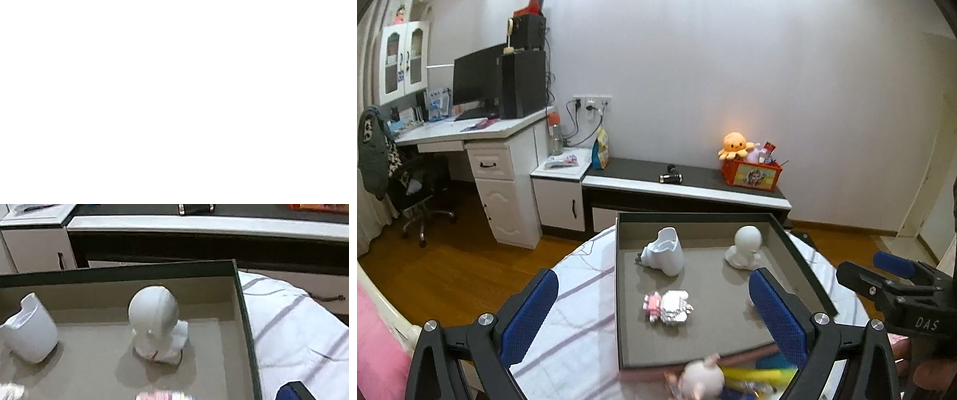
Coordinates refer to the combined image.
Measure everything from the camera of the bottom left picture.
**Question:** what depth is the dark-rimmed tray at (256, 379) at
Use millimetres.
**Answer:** 223 mm.

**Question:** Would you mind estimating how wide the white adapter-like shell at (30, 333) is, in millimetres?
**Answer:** 51 mm.

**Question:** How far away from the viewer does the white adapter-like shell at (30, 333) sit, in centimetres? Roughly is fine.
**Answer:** 31 cm.

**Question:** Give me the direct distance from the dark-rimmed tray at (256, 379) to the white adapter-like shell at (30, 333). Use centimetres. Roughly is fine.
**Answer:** 20 cm.

